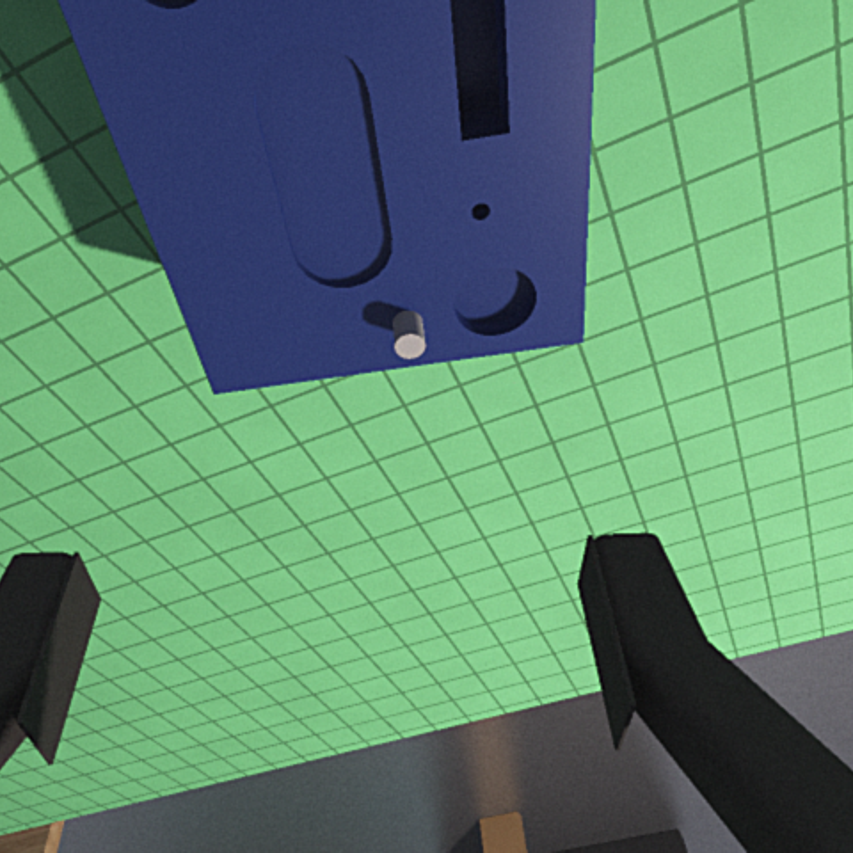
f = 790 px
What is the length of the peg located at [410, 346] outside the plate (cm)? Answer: 1.2
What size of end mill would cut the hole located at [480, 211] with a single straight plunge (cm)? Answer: 0.5
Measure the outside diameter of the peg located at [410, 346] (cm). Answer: 0.9
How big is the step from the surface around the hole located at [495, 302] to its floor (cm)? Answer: 0.6
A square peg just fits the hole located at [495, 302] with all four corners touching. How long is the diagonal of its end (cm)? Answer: 2.4
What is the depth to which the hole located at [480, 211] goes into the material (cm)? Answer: 0.5
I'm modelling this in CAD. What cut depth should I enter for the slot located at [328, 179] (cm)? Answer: 0.3
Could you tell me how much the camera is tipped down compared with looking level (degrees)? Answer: 46
